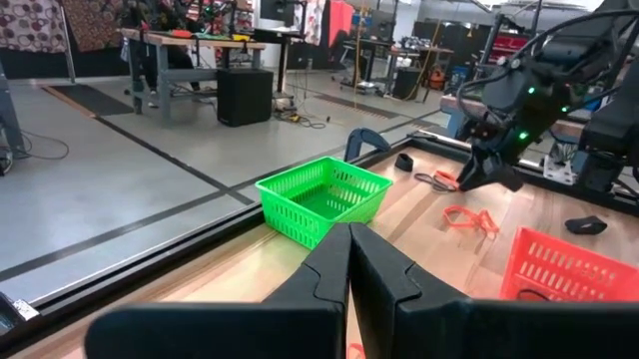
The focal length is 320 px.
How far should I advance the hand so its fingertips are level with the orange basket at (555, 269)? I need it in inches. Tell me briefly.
7.8 inches along the approach axis.
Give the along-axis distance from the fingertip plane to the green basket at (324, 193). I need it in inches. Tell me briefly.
Approx. 13.9 inches.
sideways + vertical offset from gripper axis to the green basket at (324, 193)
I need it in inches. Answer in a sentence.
Move 0.3 inches left and 5.0 inches down.
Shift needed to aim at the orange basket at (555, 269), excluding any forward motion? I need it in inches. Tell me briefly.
Approximately 9.6 inches right and 6.0 inches down.
